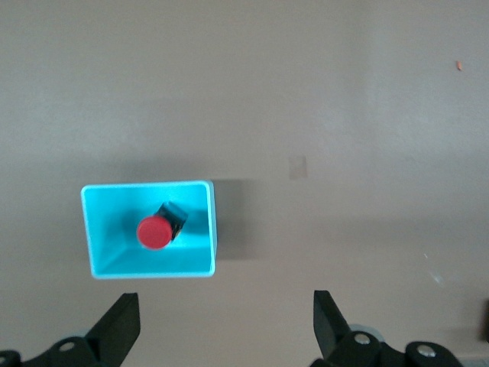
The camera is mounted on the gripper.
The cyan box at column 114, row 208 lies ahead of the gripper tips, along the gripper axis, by 21.9 centimetres.
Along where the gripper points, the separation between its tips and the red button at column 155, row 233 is 15.6 centimetres.
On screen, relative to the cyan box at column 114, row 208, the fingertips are lower.
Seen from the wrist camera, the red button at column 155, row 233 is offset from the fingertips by 8.9 centimetres to the left.
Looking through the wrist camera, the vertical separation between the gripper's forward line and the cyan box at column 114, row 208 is 1.5 centimetres up.
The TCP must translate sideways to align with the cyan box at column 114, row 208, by 16.0 centimetres to the left.
